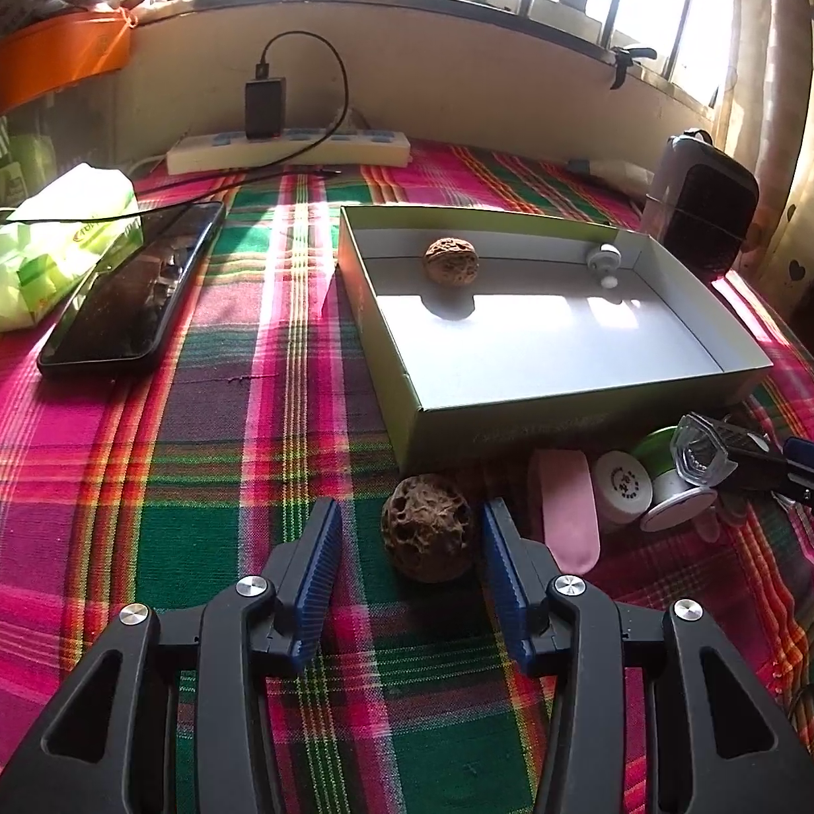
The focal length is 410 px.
Do you see a woven plaid cloth anywhere? yes
Where in the image can you see a walnut? x=427, y=526
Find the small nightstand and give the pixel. I don't see any small nightstand in this image.
Is a smooth matt cardboard box in the frame? yes
Check whether the camera can see a glossy black phone. yes
